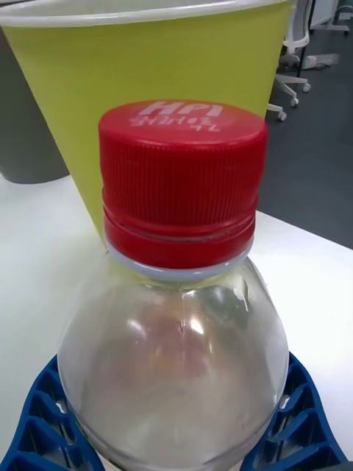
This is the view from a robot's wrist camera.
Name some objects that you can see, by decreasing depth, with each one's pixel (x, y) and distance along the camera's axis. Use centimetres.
1. white office chair: [297, 37], 233.4 cm
2. dark gray cup: [29, 154], 44.1 cm
3. yellow-green paper cup: [79, 60], 15.4 cm

